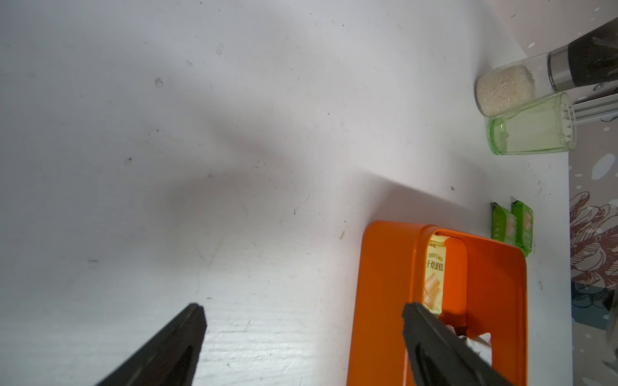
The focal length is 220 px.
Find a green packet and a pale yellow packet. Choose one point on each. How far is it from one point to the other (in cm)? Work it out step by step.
Green packet: at (522, 212), depth: about 35.2 cm
Pale yellow packet: at (436, 248), depth: about 22.8 cm
Offset across the image: about 21.8 cm
Depth offset = 35.2 - 22.8 = 12.4 cm
Straight-line distance = sqrt(offset across the image^2 + depth offset^2) = sqrt(21.8^2 + 12.4^2) = 25.1 cm
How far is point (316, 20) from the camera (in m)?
0.19
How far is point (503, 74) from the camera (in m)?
0.30
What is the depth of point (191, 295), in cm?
13.4
